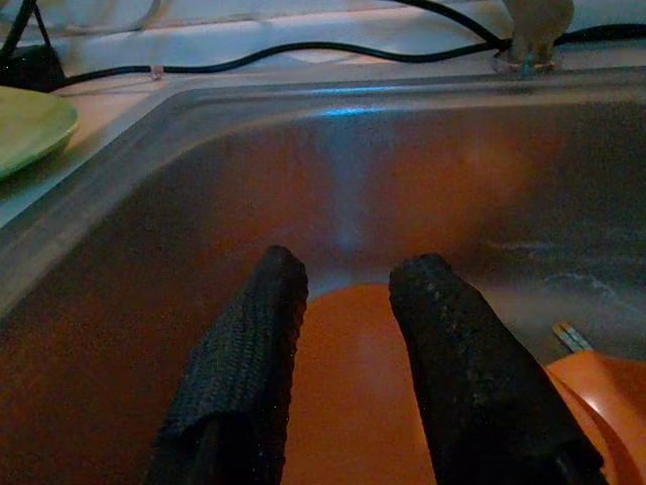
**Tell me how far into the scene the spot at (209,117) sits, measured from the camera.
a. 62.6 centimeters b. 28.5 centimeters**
b

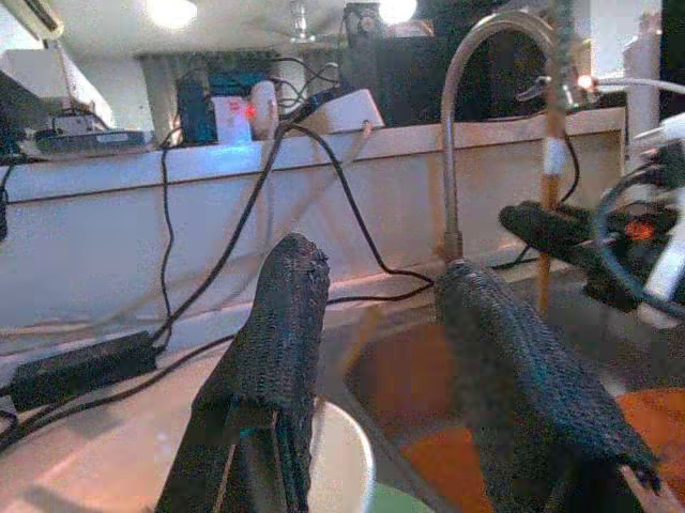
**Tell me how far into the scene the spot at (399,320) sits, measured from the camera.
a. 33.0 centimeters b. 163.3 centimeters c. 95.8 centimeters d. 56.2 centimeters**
d

